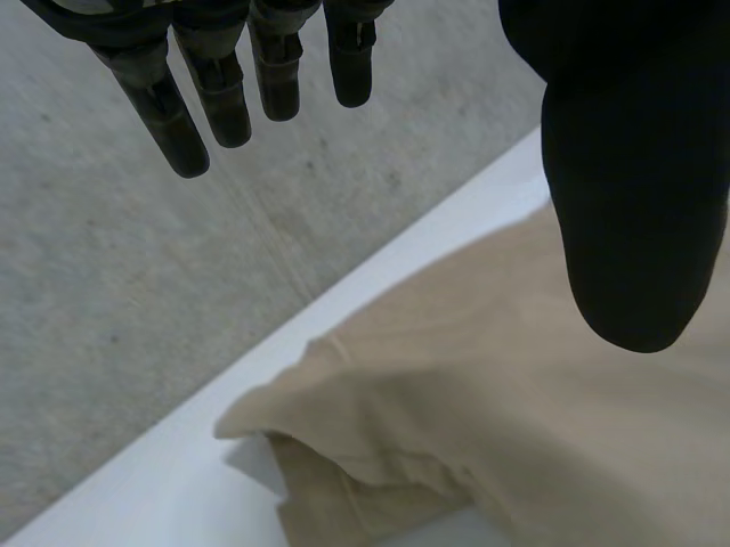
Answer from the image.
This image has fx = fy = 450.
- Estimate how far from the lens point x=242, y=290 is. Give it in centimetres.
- 54.1 cm
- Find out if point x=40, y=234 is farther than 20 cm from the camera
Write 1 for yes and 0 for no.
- 1
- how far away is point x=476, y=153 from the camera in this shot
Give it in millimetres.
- 773 mm
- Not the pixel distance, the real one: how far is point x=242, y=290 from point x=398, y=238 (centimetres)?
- 23.9 cm
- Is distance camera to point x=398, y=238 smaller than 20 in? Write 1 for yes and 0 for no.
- 0
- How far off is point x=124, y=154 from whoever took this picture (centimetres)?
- 47.4 cm
